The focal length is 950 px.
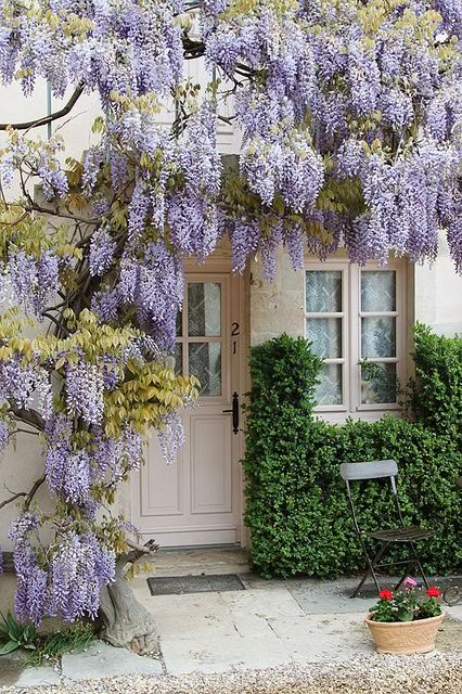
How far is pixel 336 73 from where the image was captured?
5.52 metres

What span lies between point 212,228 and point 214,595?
2.77 m

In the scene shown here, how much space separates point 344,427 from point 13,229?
2.99 meters

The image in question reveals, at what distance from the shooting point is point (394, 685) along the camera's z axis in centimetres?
515

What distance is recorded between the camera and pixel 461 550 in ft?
23.5

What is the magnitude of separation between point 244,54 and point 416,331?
2896 mm

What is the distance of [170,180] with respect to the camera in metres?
5.26

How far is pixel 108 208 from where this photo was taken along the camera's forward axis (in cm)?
572

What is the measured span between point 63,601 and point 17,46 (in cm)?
312

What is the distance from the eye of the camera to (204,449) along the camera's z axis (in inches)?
305

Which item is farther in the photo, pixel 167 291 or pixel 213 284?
pixel 213 284

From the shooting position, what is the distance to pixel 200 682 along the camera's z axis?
520 centimetres

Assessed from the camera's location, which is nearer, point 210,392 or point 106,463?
point 106,463

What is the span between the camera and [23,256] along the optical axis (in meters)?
5.31

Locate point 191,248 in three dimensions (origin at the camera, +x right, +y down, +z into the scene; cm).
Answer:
(-23, -56, 541)

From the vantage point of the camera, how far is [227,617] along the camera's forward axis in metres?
6.27

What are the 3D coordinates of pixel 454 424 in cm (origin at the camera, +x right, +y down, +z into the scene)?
(170, 59, 718)

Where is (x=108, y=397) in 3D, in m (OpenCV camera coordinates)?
(-0.69, 0.29, 5.38)

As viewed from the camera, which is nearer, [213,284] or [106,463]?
[106,463]

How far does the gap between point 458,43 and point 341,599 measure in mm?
3789

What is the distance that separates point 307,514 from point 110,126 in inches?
128
